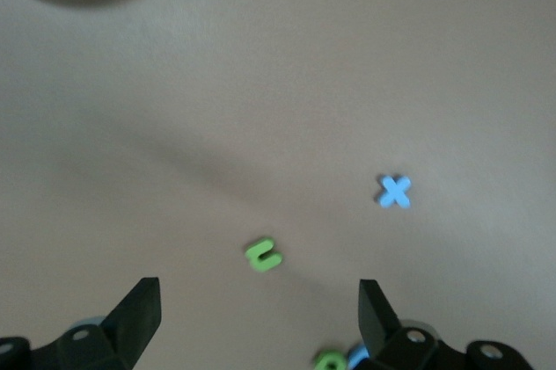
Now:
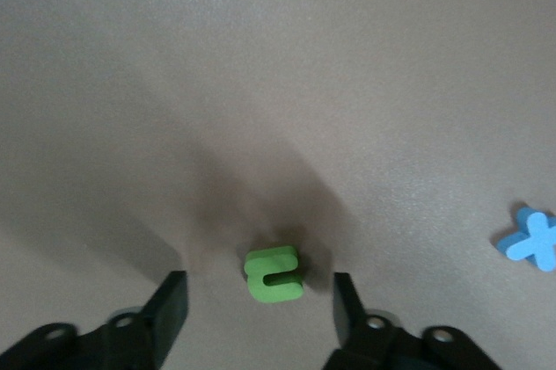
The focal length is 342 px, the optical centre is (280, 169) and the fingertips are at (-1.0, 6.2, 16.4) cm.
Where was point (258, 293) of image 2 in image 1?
[258, 266]
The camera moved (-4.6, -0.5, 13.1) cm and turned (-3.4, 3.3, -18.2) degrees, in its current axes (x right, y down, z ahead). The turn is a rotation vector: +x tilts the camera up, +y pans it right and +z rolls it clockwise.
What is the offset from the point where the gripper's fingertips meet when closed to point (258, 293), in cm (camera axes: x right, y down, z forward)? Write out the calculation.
Same point in image 1: (258, 266)
Lens distortion: small
With the camera's turn undone = (258, 266) rotated by (3.4, -3.3, 18.2) degrees = (213, 231)
Disparity in y = 231 - 293 = -62 px
Pixels from centre = 231 - 169 = 62 px
Depth = (focal length * move down - pixels from centre * move ahead) / disparity = (342 * (-0.5) - 62 * 13.1) / (-62) = (-171 - 812.2) / (-62) = -983.2 / (-62) = 15.9 cm
Right of the camera = (x - centre x) * depth / focal length = (258 - 280) * 15.9 / 342 = -1.0 cm
Down from the camera = (y - centre y) * depth / focal length = (293 - 169) * 15.9 / 342 = 5.8 cm
From the fingertips = (right, down, depth) - fingertips = (-1.0, 5.8, 15.9) - (-1.0, 6.2, 16.4) = (0.0, -0.4, -0.5) cm
Would closing now pinch that exact spot? yes
